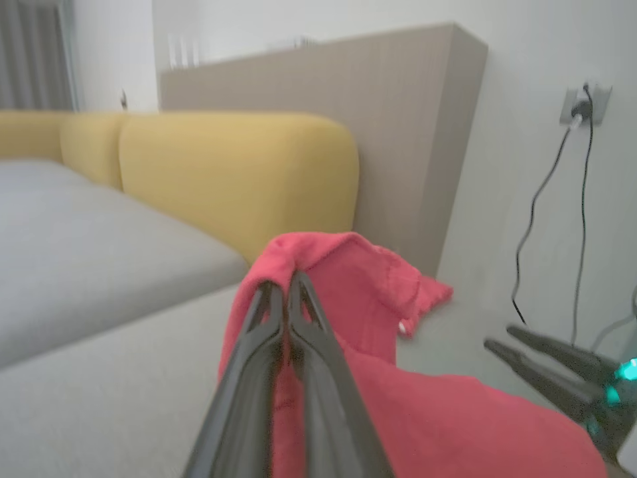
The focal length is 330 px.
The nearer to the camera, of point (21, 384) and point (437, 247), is point (21, 384).
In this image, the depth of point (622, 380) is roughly 27 centimeters.
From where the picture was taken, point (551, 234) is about 91 centimeters away.
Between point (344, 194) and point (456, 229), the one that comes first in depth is point (344, 194).
